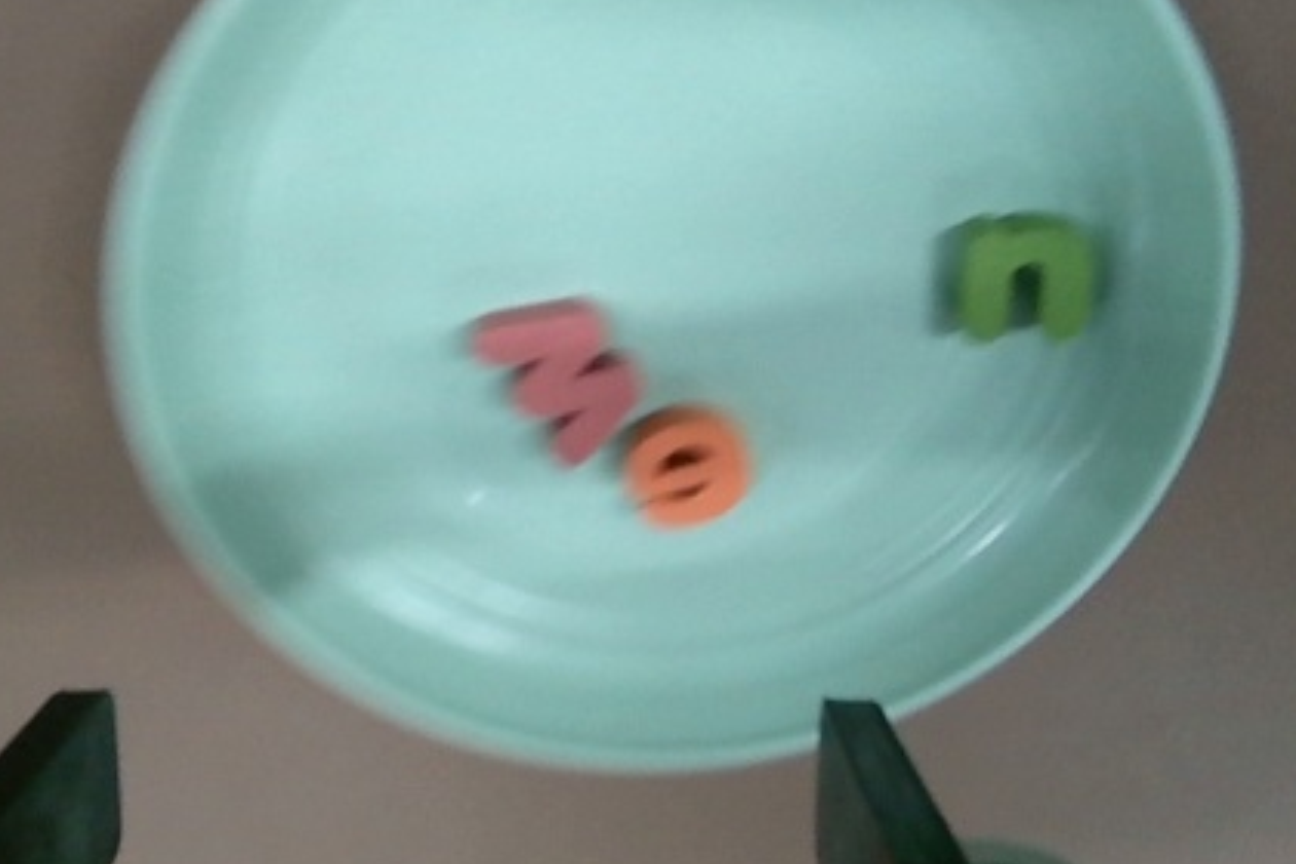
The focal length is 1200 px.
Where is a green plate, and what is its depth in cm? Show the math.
Location: (683, 47)
Edge pixels: (106, 268), (1235, 268)
Size in pixels = 1235 - 106 = 1129 px
Actual size ≈ 19.5 cm
Distance from the camera = focal length * actual size / size in pixels = 1200 * 19.5 / 1129 = 20.7 cm
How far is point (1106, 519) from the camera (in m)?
0.234
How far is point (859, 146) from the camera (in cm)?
22.0
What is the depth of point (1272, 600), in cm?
27.2
